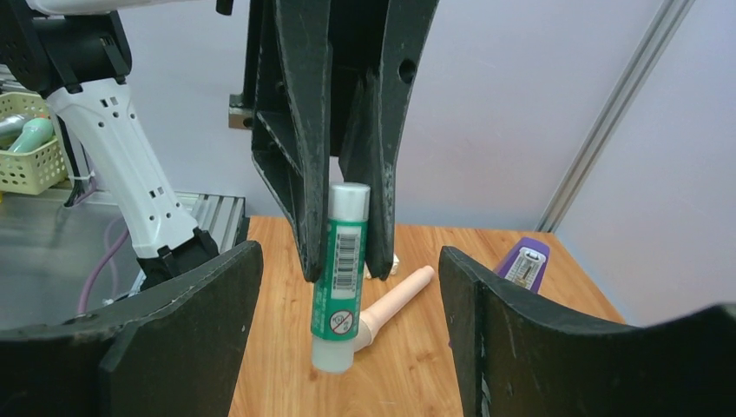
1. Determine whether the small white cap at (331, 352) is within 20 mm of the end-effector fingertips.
No.
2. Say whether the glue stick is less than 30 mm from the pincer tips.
Yes.
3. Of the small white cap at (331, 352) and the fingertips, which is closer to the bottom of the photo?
The small white cap at (331, 352).
